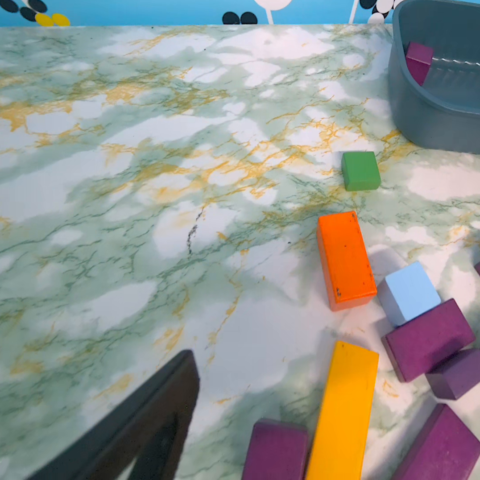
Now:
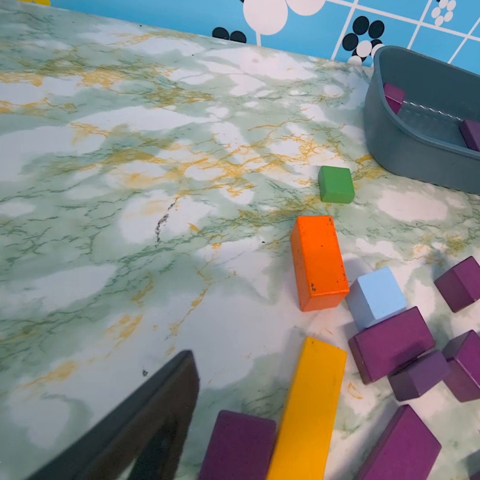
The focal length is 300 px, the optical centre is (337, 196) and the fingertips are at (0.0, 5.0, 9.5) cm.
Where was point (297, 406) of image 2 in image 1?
[331, 408]
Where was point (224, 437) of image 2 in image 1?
[259, 443]
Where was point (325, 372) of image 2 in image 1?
[356, 375]
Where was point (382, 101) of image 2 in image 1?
[403, 71]
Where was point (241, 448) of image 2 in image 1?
[276, 453]
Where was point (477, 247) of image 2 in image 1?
out of view
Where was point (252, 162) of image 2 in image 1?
[273, 157]
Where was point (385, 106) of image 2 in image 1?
[407, 77]
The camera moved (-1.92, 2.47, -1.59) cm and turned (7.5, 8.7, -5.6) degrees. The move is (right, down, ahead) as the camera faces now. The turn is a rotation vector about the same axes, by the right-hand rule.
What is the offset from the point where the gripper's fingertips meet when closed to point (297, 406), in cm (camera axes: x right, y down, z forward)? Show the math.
In image 1: (331, 408)
Lens distortion: small
With the camera's turn undone = (331, 408) rotated by (-7.5, -8.7, 5.6) degrees = (256, 475)
Shift in y = 475 − 406 = 69 px
Pixels from centre = 475 − 196 = 279 px
Depth = (focal length × move down − pixels from centre × move ahead) / shift = (300 × 2.47 − 279 × (-1.59)) / 69 = (741 − (-443.61)) / 69 = 1184.61 / 69 = 17.2 cm
Right of the camera ≈ -2.3 cm
Down from the camera ≈ 11.4 cm
From the fingertips = (right, down, depth) − fingertips = (-2.3, 11.4, 17.2) − (0.0, 5.0, 9.5) = (-2.3, 6.4, 7.7) cm
Between the fingers? no
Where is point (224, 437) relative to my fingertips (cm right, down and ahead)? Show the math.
In image 1: (259, 443)
Lens distortion: small
With the camera's turn undone = (259, 443) rotated by (-7.5, -8.7, 5.6) degrees = (162, 524)
Shift in y = 524 − 437 = 87 px
Pixels from centre = 524 − 196 = 328 px
Depth = (focal length × move down − pixels from centre × move ahead) / shift = (300 × 2.47 − 328 × (-1.59)) / 87 = (741 − (-521.52)) / 87 = 1262.52 / 87 = 14.5 cm
Right of the camera ≈ -5.5 cm
Down from the camera ≈ 11.0 cm
From the fingertips = (right, down, depth) − fingertips = (-5.5, 11.0, 14.5) − (0.0, 5.0, 9.5) = (-5.5, 6.0, 5.0) cm
Between the fingers? no
